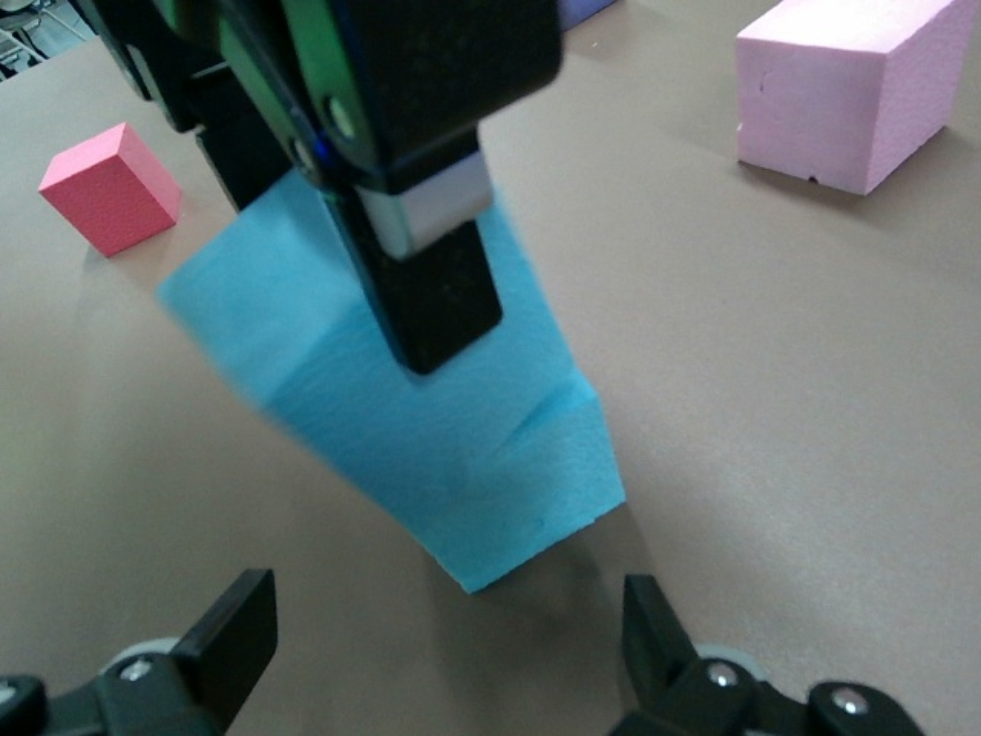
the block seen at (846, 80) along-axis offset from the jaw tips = 8 cm
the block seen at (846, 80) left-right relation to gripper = right
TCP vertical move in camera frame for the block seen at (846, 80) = up
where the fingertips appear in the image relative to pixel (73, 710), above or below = above
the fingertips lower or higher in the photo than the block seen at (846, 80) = lower
